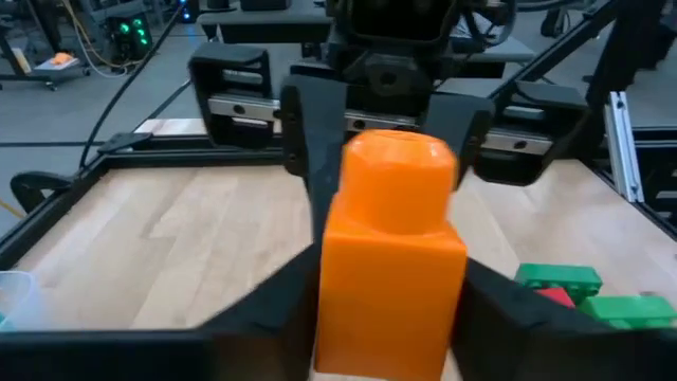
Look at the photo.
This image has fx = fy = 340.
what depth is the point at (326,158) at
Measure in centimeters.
13.4 centimeters
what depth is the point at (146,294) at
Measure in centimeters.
32.5 centimeters
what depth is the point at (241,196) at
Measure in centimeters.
45.3 centimeters
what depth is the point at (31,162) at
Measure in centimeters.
220.8 centimeters
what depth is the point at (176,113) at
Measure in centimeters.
275.3 centimeters
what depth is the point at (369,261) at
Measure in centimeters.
7.4 centimeters
